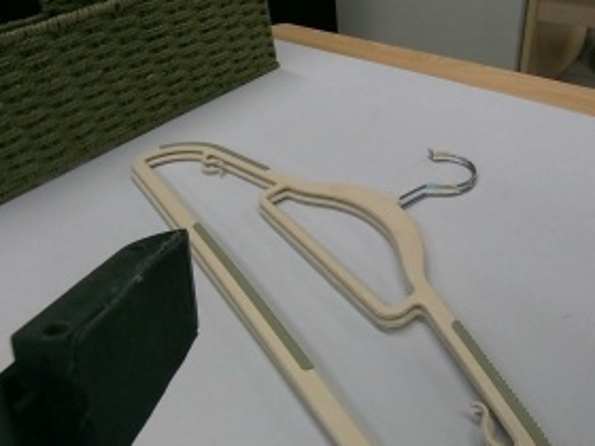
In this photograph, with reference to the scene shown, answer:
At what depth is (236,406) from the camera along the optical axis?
0.776ft

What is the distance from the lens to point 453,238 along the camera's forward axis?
0.969ft

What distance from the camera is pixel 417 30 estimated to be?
5.301ft

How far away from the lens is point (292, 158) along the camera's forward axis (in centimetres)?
40.3

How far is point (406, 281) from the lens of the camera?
273mm

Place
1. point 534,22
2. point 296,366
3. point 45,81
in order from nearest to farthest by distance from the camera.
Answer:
point 296,366 < point 45,81 < point 534,22

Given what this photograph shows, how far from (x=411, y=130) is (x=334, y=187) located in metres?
0.11

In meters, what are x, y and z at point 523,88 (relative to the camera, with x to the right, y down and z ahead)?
(0.244, -0.146, 0.470)

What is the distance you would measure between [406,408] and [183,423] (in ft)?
0.36

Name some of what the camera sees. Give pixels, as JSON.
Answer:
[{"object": "cream hanger", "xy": [334, 241]}]

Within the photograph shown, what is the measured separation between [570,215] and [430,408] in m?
0.17

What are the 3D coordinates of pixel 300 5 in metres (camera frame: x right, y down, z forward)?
(0.014, -0.706, 1.496)

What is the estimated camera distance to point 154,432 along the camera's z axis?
0.771 feet

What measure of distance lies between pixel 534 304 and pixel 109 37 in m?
0.40

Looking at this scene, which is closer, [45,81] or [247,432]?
[247,432]

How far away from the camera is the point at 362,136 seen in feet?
1.35

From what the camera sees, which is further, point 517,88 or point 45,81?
point 517,88

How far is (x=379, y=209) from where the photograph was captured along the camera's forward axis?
0.32 m
